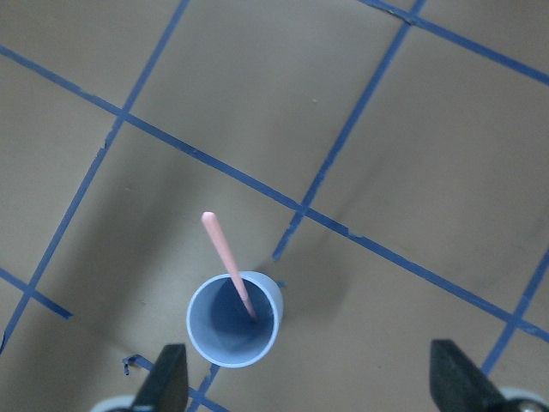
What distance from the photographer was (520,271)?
15.94 inches

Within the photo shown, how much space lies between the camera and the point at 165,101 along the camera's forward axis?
1.526 ft

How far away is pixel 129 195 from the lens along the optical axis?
1.525 ft

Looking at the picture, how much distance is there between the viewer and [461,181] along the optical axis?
41.7 centimetres

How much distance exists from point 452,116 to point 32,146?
48.8 centimetres

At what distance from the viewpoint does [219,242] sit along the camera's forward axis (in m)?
0.27

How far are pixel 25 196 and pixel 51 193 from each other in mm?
35

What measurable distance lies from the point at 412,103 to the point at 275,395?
34.7 centimetres

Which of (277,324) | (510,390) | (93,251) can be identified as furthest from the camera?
(93,251)

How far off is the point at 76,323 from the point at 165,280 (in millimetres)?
120

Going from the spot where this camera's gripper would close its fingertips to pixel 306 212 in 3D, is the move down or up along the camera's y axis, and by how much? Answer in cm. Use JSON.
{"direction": "up", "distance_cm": 5.1}

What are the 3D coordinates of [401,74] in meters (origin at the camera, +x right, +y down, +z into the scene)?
(0.135, -0.142, 0.431)

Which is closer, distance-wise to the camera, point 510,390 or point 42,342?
point 510,390

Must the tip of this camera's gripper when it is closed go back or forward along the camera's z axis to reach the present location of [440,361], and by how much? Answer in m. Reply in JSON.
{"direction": "back", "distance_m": 0.024}

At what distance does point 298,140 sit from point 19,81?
14.01 inches

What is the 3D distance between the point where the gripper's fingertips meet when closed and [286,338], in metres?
0.29

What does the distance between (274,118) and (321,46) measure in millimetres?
95

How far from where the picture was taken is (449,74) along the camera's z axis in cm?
42.4

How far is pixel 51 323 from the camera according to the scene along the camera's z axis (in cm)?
47.0

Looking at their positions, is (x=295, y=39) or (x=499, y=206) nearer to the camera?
(x=499, y=206)

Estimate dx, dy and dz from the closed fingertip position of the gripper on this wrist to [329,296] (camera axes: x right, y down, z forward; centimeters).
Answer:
(4.6, 4.0, 26.9)

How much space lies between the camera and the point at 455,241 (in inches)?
16.33

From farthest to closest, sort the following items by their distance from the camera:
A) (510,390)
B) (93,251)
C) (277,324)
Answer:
(93,251) > (510,390) > (277,324)

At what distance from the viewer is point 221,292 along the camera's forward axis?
39.7 centimetres

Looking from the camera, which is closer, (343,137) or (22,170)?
(343,137)

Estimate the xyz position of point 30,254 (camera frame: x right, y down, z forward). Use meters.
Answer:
(-0.295, 0.058, 0.478)

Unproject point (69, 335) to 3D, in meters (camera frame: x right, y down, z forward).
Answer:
(-0.242, 0.151, 0.466)
